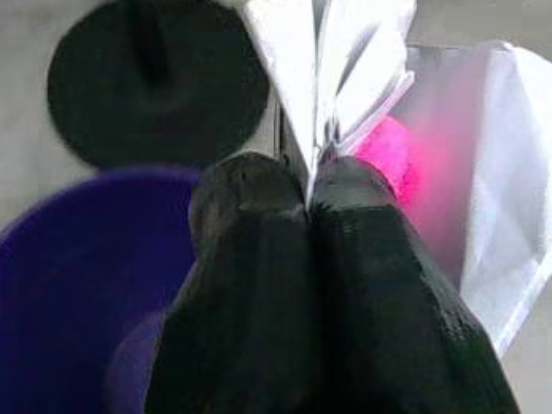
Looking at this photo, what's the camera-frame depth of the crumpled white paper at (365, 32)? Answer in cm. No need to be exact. Around 10 cm
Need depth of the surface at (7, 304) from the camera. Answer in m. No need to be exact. Around 0.47 m
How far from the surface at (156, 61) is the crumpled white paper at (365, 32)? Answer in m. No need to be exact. Around 0.67 m
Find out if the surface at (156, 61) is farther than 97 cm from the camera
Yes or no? No
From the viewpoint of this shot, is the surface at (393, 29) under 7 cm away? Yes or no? No
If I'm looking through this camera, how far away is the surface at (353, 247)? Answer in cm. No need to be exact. Around 7 cm
